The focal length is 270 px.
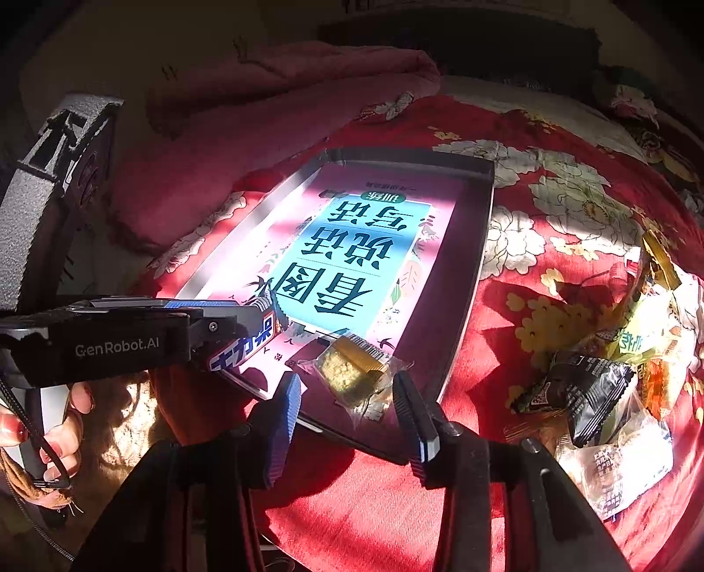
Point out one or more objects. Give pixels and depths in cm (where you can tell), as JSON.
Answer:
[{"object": "red floral quilt", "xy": [549, 211], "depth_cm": 21.3}, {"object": "black packet", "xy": [590, 391]}]

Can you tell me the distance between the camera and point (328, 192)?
307 mm

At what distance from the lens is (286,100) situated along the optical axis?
489mm

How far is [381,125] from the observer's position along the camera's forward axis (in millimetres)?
430

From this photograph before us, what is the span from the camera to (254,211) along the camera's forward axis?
270mm

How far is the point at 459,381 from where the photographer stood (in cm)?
15.1

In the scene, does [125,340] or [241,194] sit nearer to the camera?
[125,340]

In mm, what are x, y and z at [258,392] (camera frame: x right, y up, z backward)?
(-60, -56, -166)

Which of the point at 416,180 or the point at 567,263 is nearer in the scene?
the point at 567,263

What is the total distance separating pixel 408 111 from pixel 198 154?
438 mm

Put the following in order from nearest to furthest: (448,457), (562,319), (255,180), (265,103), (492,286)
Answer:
(448,457) → (562,319) → (492,286) → (255,180) → (265,103)

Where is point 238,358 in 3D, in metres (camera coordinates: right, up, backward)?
(-0.070, -0.032, -0.161)

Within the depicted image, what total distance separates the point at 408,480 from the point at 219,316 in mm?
134

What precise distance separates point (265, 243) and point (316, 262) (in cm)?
7.7

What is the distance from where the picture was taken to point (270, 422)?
0.253 feet

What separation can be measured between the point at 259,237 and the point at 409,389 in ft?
0.809

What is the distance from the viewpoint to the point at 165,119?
54.3cm

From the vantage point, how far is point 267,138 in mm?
384
